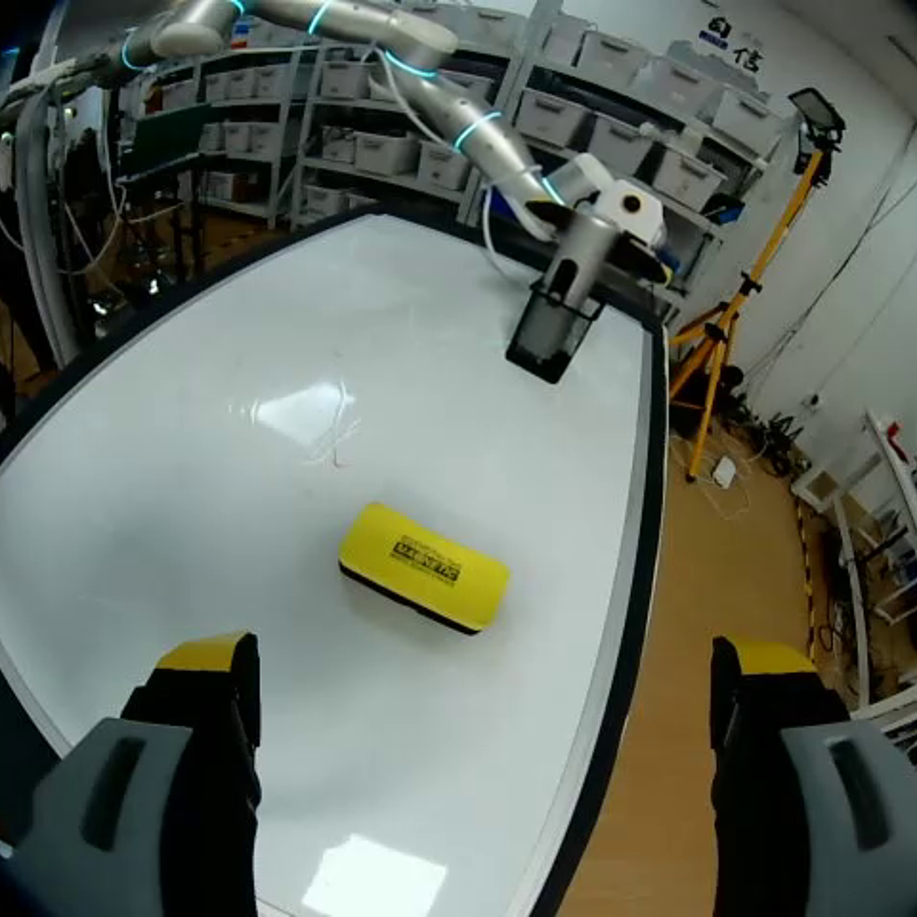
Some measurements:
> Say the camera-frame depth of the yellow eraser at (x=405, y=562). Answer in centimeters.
25.2
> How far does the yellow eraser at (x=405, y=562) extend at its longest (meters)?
0.109
